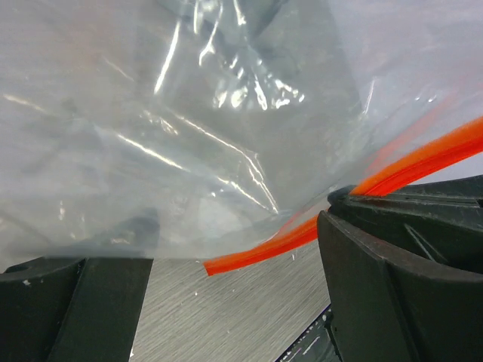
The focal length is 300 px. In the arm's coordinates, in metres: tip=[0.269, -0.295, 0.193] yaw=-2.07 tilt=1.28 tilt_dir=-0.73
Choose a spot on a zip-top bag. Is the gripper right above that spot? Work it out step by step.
Zip-top bag: pixel (189, 136)
Going straight down, the gripper lands at: (124, 244)
Error right in the picture: about 0.053 m
Error up in the picture: about 0.126 m
Picture right, in the arm's axes = (cos(yaw), sin(yaw)) = (cos(-2.07), sin(-2.07)) = (-0.479, -0.878)
Picture up, in the arm's axes = (-sin(yaw), cos(yaw)) = (0.878, -0.479)
Move = error right * picture right + error up * picture up = 0.053 * (-0.479, -0.878) + 0.126 * (0.878, -0.479) = (0.085, -0.107) m
New position = tip + move = (0.269, -0.295) + (0.085, -0.107) = (0.354, -0.402) m
Length of the move = sqrt(0.085^2 + (-0.107)^2) = 0.137 m
Lined up (within 0.02 m)? 0.137 >= 0.02, so no
